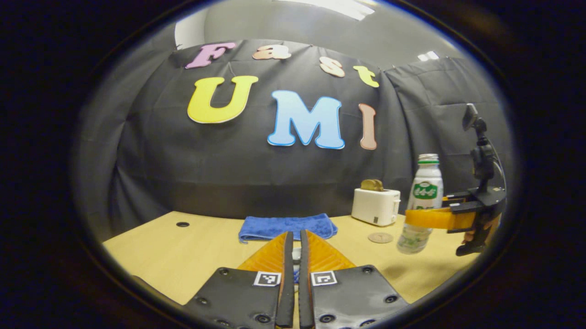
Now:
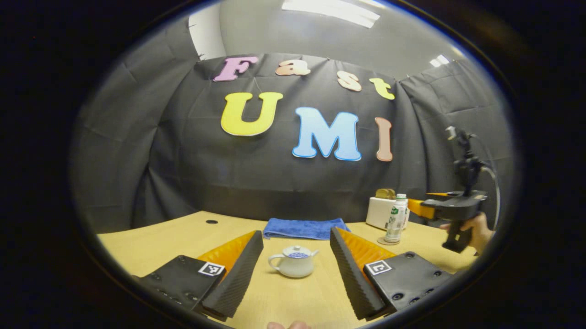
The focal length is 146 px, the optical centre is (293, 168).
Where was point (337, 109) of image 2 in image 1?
[318, 93]
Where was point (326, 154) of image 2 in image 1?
[306, 142]
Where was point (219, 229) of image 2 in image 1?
[191, 232]
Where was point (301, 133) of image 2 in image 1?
[278, 118]
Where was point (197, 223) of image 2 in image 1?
[169, 227]
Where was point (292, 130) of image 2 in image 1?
[267, 115]
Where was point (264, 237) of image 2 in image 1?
[242, 241]
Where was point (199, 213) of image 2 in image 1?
[171, 214]
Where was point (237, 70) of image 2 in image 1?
[211, 56]
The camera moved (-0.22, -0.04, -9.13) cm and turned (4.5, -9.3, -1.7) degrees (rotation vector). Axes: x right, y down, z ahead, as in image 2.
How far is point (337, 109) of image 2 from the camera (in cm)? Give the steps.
Same point in image 1: (318, 93)
Lens distortion: too large to triangulate
Depth by eye ~ 84.9 cm
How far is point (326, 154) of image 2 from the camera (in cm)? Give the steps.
Same point in image 1: (306, 142)
Lens distortion: small
Without the rotation = (306, 142) rotated by (-4.5, 9.3, 1.7) degrees = (331, 154)
Disparity in x = 331 - 326 = 5 px, too small to triangulate
Depth by eye ~ 77.7 cm
